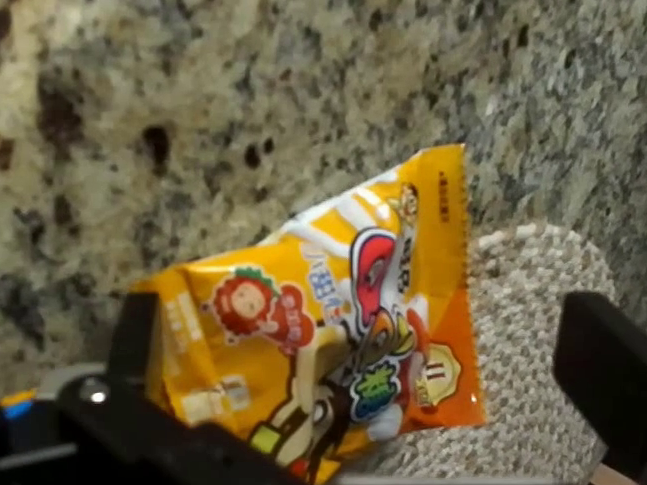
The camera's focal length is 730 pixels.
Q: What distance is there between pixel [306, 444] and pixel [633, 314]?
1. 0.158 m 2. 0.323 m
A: 2
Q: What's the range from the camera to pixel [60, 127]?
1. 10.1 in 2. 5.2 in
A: 2
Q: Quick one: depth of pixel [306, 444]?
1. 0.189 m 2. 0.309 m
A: 1
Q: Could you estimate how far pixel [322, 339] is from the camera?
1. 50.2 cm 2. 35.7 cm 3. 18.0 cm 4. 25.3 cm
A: 3
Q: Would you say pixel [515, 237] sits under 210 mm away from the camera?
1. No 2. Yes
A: 1
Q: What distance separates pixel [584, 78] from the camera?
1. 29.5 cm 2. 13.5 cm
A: 1
